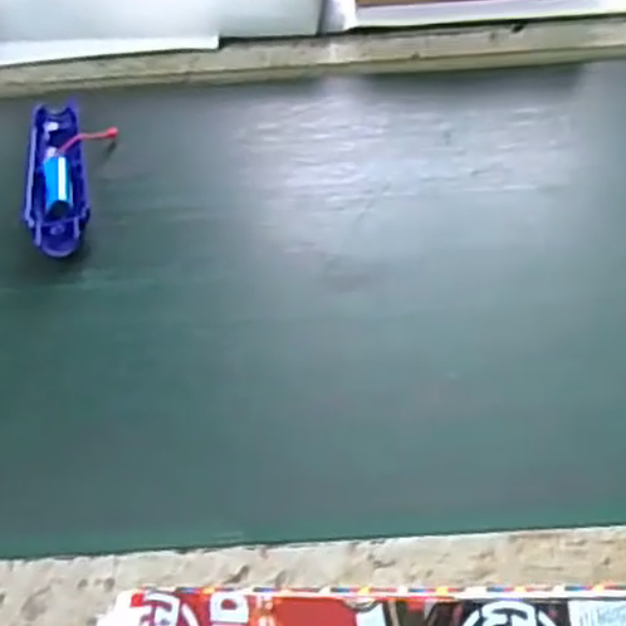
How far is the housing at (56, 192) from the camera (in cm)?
60.9
